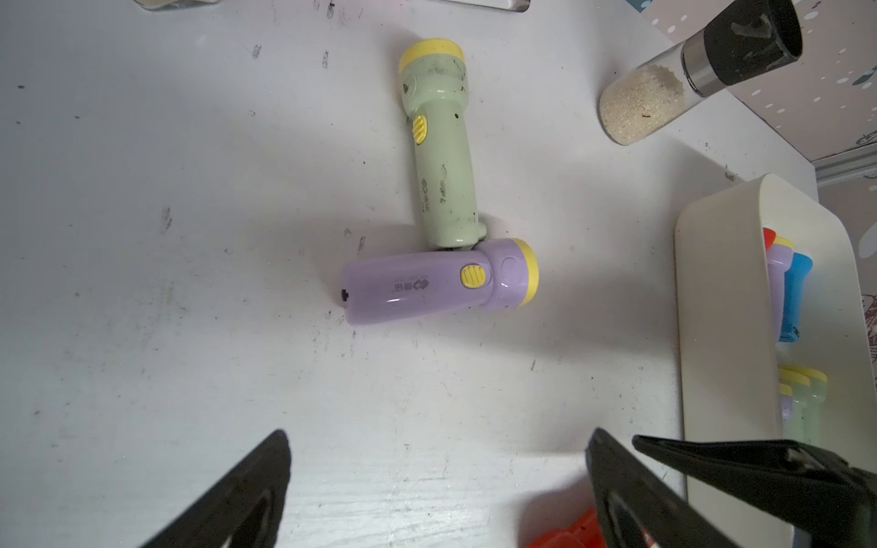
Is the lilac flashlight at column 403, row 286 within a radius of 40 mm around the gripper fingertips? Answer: No
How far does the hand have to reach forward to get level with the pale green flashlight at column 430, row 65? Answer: 0.155 m
